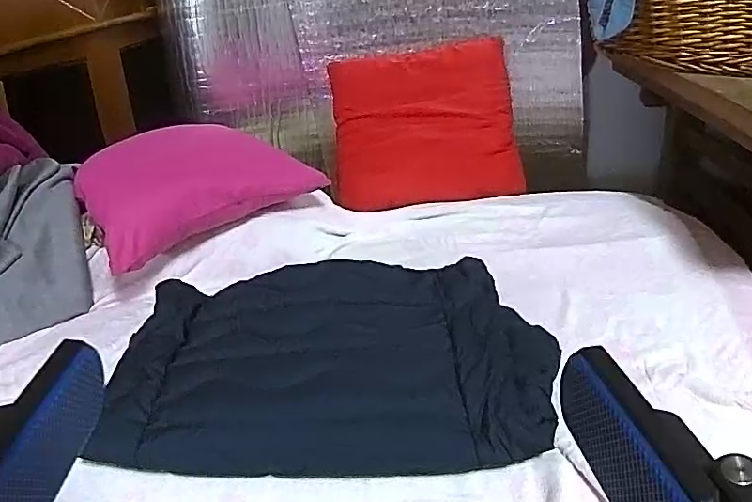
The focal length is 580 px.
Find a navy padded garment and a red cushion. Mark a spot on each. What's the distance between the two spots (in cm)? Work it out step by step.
Navy padded garment: pixel (337, 372), depth ~ 59.5 cm
Red cushion: pixel (426, 123), depth ~ 119.5 cm
Offset in the image plane ~ 37.5 cm
Depth offset = 119.5 - 59.5 = 60.0 cm
Total distance = sqrt(offset in the image plane**2 + depth offset**2) = sqrt(37.5**2 + 60.0**2) = 70.8 cm
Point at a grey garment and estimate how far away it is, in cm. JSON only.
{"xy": [27, 269], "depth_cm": 89.8}
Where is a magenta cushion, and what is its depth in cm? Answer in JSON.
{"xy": [196, 189], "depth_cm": 92.1}
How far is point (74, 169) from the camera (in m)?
1.07
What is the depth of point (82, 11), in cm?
115.4
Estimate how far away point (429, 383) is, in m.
0.58
